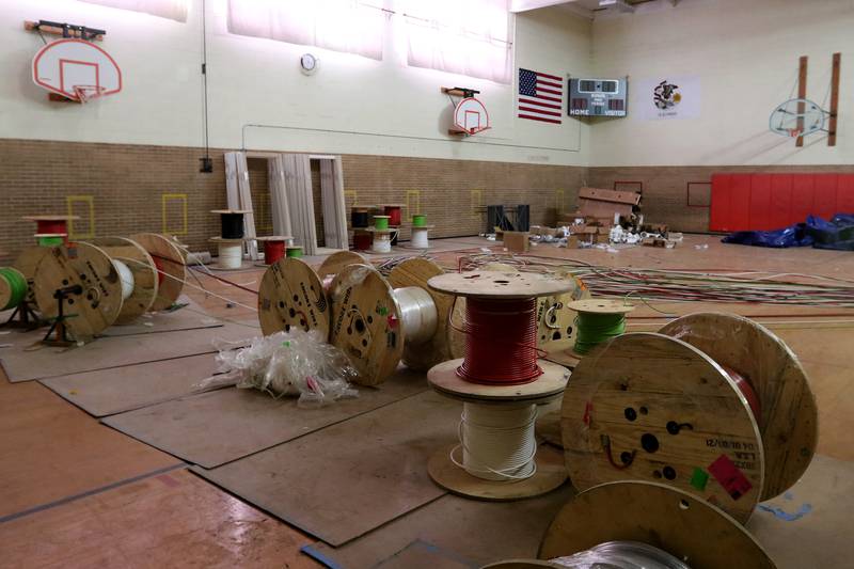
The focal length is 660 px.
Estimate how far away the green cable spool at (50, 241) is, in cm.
555.9
